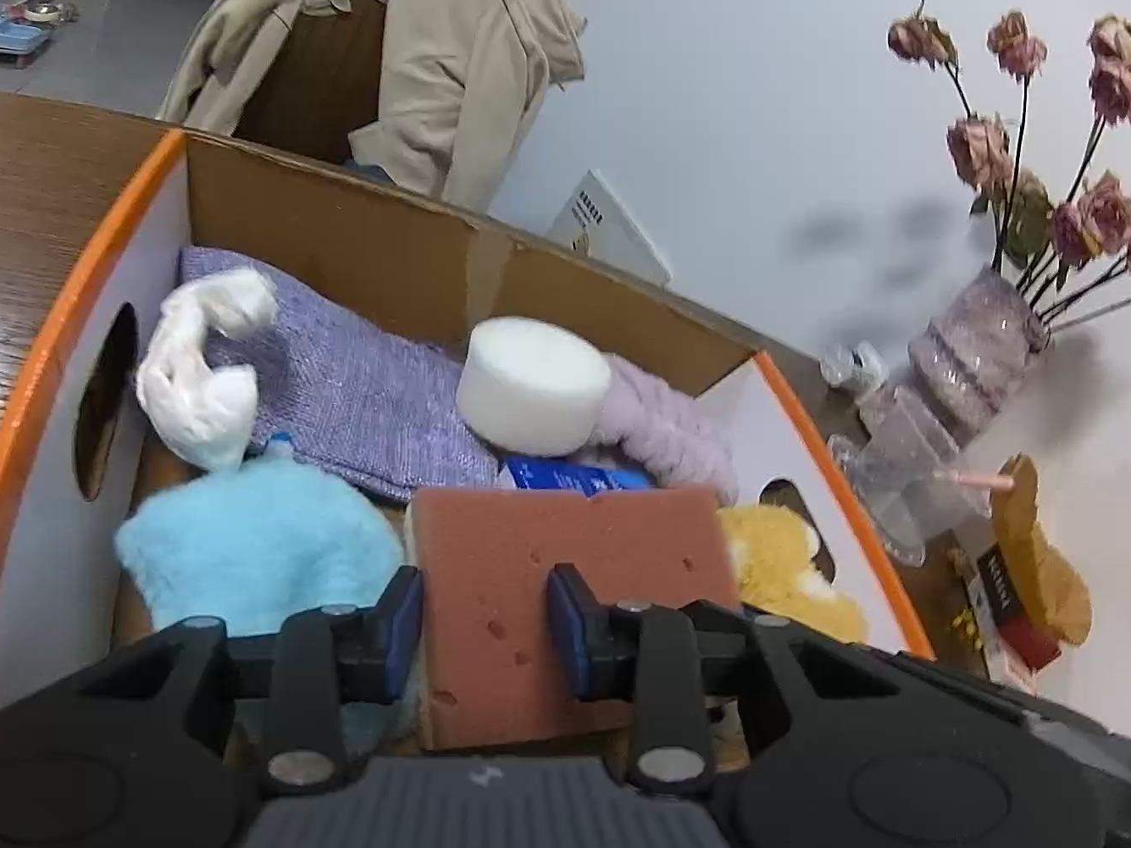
Wiping the photo from its left edge toward its right edge, which gets reached sooner, the purple knit or the yellow plush near (772, 545)?
The purple knit.
To centre the light blue plush near (254, 545), which direction would be productive to pan, left or right?
Left.
Which of the light blue plush near (254, 545) or the purple knit could the wrist camera touch with a longer straight move?
The purple knit.
Tracing a straight line with your finger from the light blue plush near (254, 545) toward the white round sponge, do you move right or left?
Right.
To start with the rightmost of the two items in the image, which should the arm pick up, the yellow plush near (772, 545) or the white round sponge?
The yellow plush.
The purple knit would linger in the frame longest under a pan in which direction, left or right?
Left.
